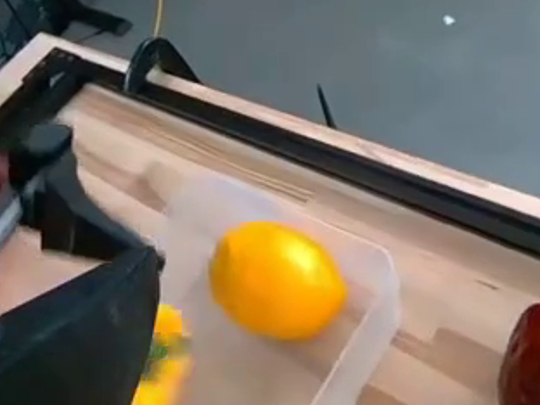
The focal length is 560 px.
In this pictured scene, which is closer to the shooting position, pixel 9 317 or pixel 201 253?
pixel 9 317

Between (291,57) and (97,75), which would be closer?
(97,75)

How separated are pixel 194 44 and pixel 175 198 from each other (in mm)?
1794

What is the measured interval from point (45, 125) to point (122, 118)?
0.310 metres

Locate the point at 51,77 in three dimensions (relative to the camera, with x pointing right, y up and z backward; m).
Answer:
(-0.267, 0.155, -0.703)

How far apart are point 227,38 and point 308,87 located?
1.668 ft

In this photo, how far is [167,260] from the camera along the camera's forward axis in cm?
48.7

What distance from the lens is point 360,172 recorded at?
0.450 m

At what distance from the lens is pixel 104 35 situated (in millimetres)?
2478

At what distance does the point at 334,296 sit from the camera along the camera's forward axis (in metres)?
0.360

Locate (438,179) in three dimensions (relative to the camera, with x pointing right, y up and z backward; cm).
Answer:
(13.0, 1.8, -41.9)

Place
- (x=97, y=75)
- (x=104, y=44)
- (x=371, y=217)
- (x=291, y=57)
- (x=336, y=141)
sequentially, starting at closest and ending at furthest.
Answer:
(x=371, y=217), (x=336, y=141), (x=97, y=75), (x=291, y=57), (x=104, y=44)

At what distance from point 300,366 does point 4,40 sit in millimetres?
2774

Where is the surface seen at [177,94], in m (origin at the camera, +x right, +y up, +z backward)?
(-0.097, 0.115, -0.599)

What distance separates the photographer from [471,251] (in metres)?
0.384

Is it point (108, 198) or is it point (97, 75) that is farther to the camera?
point (97, 75)

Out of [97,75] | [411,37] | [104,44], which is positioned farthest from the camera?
[104,44]

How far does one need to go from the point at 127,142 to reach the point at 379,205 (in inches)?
11.60

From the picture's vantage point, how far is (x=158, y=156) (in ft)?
1.866

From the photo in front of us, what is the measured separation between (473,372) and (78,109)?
0.525 meters

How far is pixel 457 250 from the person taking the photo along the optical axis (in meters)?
0.388

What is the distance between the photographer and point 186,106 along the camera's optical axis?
584mm

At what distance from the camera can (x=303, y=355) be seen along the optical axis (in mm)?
393
